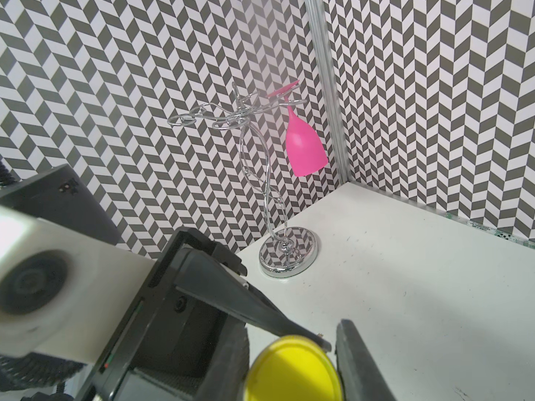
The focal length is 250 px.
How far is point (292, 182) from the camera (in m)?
0.757
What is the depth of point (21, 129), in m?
0.448
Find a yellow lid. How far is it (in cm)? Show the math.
Location: (293, 376)
Opposite edges: (249, 370), (335, 370)
Span in the image = 335 − 249 = 86 px
Real span ≈ 2.9 cm
Distance = focal length × real span / span in the image = 250 × 2.9 / 86 = 8.4 cm
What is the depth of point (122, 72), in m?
0.495
